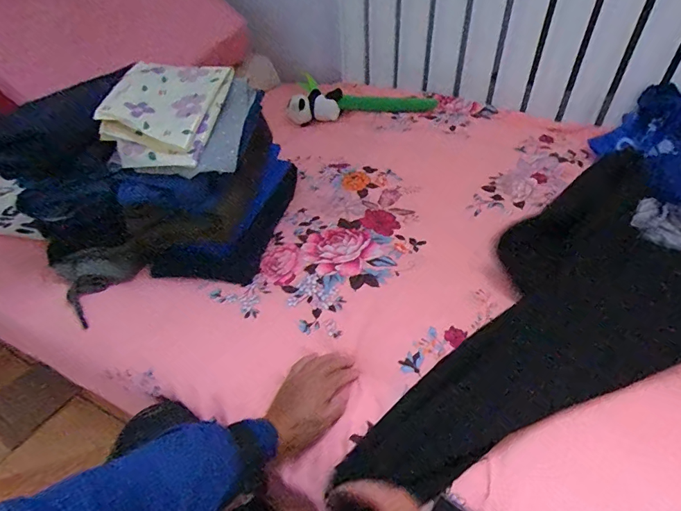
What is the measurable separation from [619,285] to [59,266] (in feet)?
2.85

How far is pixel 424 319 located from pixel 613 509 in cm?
28.9

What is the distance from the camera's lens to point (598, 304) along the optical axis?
0.57 meters

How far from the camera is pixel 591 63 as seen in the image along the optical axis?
2.848 ft

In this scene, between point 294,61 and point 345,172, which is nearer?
point 345,172

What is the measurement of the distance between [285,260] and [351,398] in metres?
0.25

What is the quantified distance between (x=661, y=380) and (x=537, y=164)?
0.49 m

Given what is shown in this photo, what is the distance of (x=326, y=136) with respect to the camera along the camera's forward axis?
3.266 ft

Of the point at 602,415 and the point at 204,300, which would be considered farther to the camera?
the point at 204,300

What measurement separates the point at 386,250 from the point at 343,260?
0.249 ft

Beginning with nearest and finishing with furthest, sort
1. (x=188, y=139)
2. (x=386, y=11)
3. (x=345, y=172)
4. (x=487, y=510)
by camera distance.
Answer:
(x=487, y=510), (x=188, y=139), (x=345, y=172), (x=386, y=11)

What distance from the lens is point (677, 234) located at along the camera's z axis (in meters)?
0.66

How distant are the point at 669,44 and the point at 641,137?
176 millimetres

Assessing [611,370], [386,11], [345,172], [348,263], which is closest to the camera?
[611,370]

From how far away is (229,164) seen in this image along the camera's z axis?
62.6 centimetres

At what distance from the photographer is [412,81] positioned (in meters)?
1.08

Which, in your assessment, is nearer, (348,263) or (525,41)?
(348,263)

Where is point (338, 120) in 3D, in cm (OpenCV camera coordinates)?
(-0.6, -33.4, 103.5)

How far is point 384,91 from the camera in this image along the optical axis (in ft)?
3.66

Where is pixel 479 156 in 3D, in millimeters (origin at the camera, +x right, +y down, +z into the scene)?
(294, -209, 885)

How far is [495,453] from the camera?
0.48m

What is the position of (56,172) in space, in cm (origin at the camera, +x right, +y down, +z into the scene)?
(-45.4, -13.3, 66.9)

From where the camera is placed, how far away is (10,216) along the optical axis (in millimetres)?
775
